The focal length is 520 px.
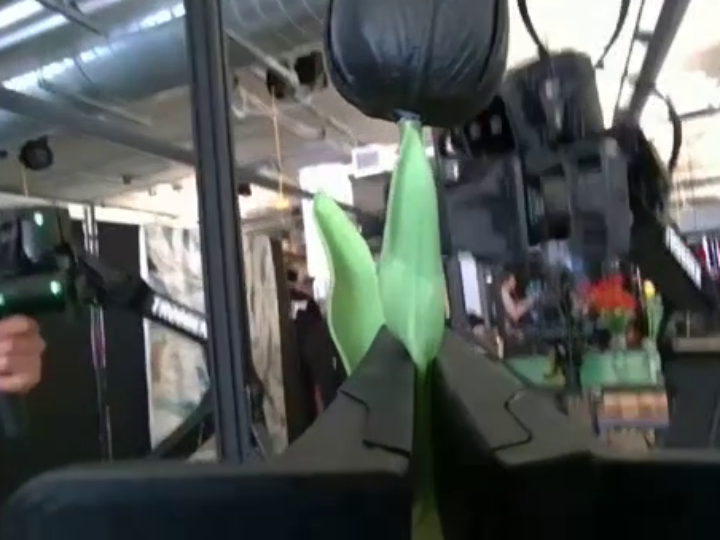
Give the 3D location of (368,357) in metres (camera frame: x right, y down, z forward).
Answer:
(0.001, 0.015, 0.087)

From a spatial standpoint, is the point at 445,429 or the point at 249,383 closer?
the point at 445,429

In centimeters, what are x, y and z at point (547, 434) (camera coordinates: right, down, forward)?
(2.3, 2.0, 6.3)

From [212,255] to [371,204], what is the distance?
4764 mm

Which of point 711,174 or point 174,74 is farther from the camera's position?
point 711,174

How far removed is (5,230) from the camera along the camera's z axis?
512 millimetres

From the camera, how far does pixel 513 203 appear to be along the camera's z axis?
0.29 metres

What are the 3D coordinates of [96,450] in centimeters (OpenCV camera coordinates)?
(-122.9, 83.8, 239.9)

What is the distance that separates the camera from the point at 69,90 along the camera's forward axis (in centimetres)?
293.6

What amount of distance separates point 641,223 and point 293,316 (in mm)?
3316

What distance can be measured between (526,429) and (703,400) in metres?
0.55

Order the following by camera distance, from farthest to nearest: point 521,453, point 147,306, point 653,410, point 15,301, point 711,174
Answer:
point 711,174 → point 653,410 → point 147,306 → point 15,301 → point 521,453

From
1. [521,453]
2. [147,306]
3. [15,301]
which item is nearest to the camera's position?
[521,453]

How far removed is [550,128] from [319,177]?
16.374ft

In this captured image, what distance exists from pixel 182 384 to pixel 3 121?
2029 millimetres

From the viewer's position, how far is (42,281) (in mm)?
508

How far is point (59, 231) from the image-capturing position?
1.726 ft

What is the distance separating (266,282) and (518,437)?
3.48 metres

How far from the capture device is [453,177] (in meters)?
0.33

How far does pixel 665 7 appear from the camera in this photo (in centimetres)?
210.2

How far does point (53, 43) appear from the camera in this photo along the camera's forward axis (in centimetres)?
256.1

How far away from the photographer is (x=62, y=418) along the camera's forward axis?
7.470ft

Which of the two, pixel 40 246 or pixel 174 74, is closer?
pixel 40 246
